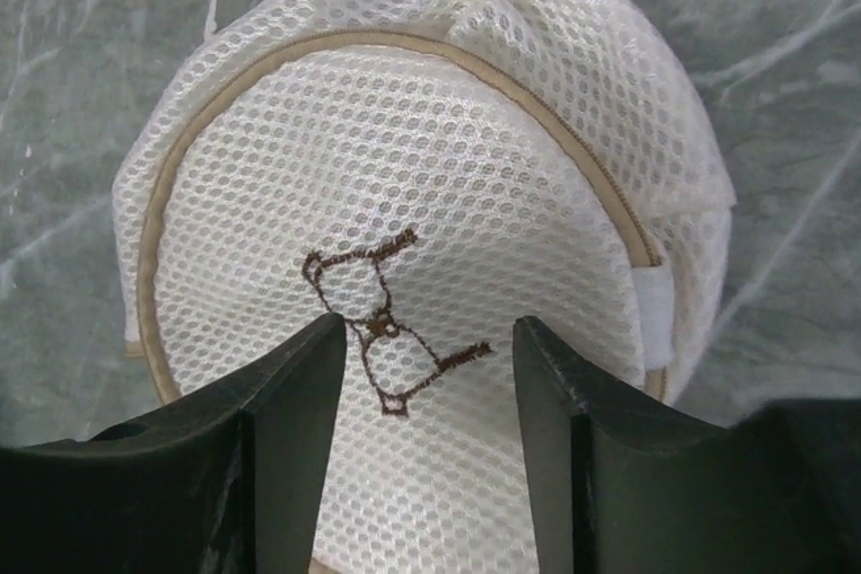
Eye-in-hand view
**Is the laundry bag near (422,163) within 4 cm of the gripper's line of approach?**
yes

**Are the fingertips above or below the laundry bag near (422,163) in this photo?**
below

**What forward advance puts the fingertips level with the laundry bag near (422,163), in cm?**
3.1 cm

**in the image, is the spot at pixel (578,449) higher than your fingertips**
no

